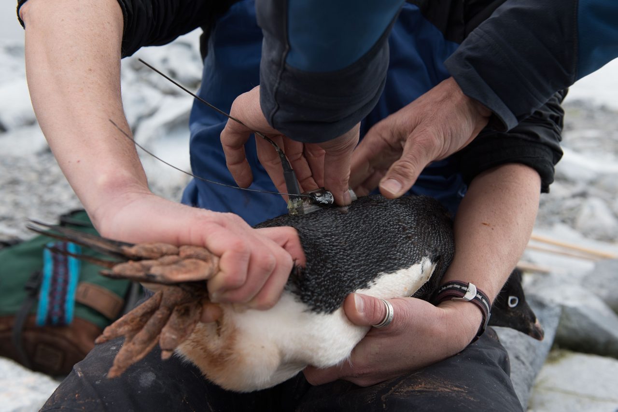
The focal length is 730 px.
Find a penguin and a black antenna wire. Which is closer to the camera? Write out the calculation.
Penguin: at (309, 291), depth ≈ 60.1 cm
Black antenna wire: at (191, 174), depth ≈ 70.1 cm
Depths: 60.1 < 70.1
Closer: penguin
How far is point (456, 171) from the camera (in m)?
0.92
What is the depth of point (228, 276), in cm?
51.7
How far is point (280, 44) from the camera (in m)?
0.54
